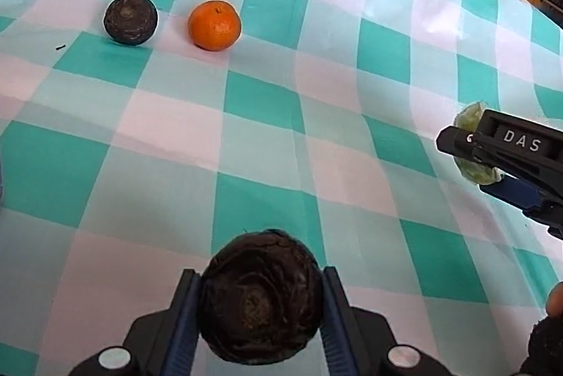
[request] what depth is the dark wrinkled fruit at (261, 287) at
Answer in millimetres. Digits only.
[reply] 109
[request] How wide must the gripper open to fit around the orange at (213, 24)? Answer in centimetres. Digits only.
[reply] 4.1
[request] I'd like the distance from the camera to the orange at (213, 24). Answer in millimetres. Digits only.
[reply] 293
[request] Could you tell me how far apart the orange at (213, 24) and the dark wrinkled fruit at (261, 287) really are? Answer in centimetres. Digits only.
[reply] 23.9
